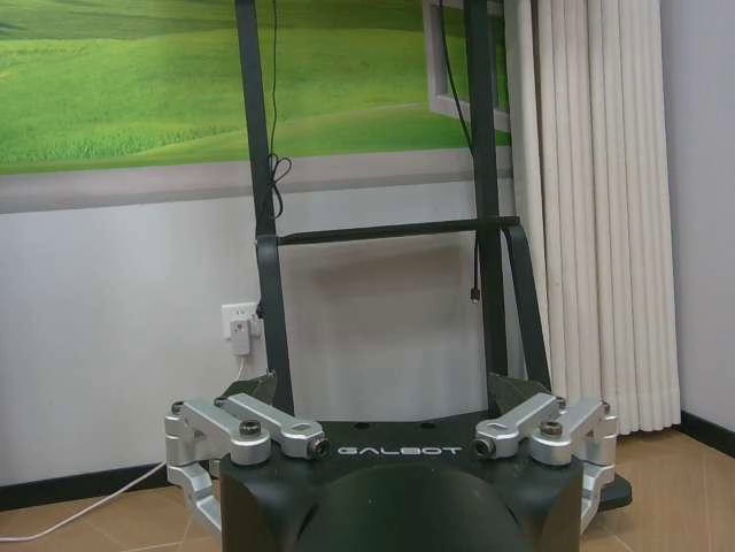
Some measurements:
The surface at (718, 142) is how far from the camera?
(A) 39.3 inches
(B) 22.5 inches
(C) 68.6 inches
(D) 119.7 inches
A
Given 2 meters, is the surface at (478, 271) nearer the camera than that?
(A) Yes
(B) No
A
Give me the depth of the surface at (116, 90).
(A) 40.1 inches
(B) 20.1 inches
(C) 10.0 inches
A
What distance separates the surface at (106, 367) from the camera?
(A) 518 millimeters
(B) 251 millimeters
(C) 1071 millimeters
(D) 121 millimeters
C
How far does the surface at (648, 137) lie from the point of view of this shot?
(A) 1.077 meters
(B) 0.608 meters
A
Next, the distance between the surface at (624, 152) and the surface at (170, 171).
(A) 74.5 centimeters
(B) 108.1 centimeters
B
